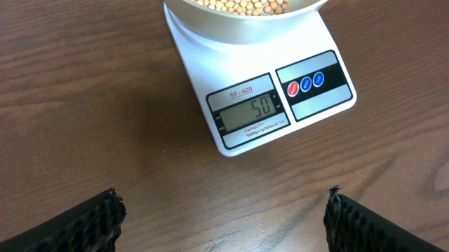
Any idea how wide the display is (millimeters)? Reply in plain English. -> About 20 mm, judging by the image.
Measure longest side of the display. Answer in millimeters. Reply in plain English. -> It's about 51 mm long.
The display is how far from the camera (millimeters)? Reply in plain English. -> That's 217 mm.
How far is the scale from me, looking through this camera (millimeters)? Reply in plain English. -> It's roughly 221 mm from the lens.
